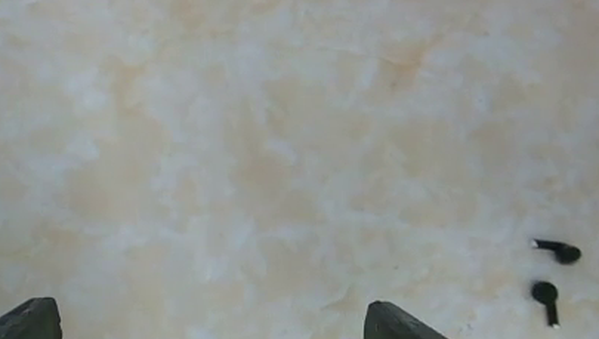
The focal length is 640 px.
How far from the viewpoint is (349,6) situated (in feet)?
1.590

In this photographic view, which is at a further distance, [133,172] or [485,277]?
[485,277]

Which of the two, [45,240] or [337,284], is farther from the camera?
[337,284]

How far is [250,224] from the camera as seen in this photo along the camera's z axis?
41.4cm

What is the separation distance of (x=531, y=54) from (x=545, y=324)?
199 millimetres

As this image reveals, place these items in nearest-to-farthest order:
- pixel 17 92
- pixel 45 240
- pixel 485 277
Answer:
pixel 45 240, pixel 17 92, pixel 485 277

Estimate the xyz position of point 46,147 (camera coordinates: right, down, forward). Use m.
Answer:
(-0.163, -0.015, 0.396)

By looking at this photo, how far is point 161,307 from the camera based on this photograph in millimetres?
382

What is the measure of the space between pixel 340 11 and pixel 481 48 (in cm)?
10.7

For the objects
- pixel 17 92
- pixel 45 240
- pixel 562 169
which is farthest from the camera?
pixel 562 169

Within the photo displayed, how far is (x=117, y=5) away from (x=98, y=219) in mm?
153

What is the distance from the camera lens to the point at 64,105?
0.408m

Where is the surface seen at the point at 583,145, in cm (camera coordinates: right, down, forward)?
(20.1, -1.5, 49.4)

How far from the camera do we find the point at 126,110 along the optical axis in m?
0.418

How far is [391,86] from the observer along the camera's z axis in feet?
1.547

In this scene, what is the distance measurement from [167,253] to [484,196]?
0.221 metres

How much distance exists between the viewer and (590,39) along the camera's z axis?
20.72 inches

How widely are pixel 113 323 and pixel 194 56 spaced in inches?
7.41

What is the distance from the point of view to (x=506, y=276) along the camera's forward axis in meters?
0.446

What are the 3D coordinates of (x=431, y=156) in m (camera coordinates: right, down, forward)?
(0.089, -0.008, 0.462)

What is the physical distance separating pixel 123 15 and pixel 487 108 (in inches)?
10.42

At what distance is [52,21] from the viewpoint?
425mm

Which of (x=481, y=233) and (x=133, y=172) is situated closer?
(x=133, y=172)
